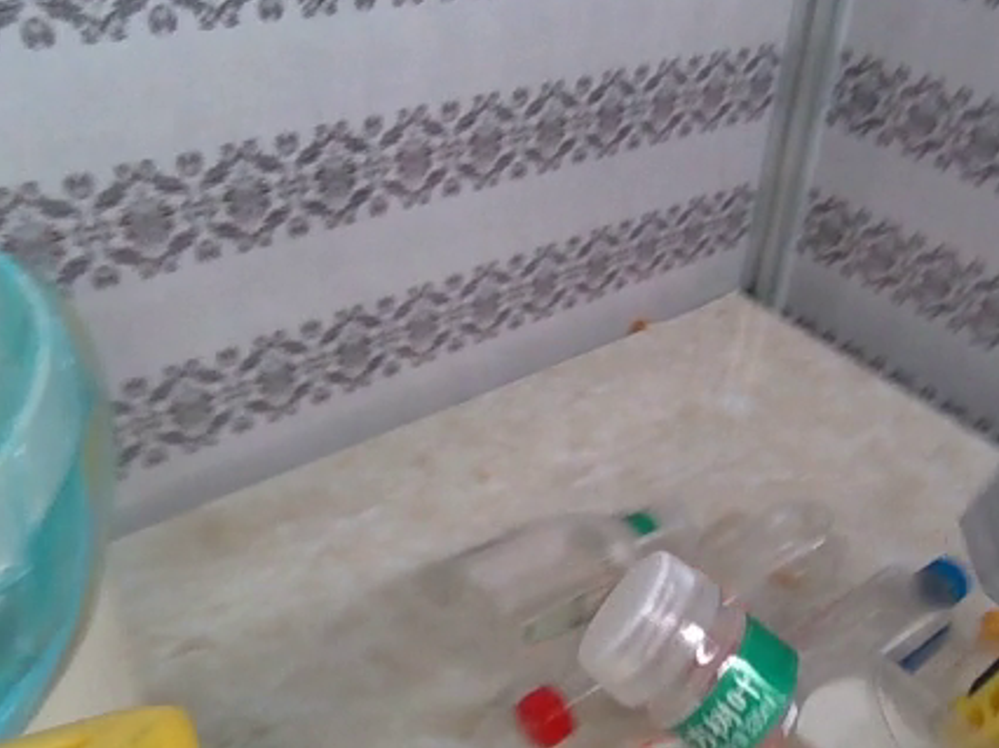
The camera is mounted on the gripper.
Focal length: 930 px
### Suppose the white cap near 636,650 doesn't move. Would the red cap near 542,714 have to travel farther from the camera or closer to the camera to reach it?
closer

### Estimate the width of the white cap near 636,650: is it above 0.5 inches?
yes

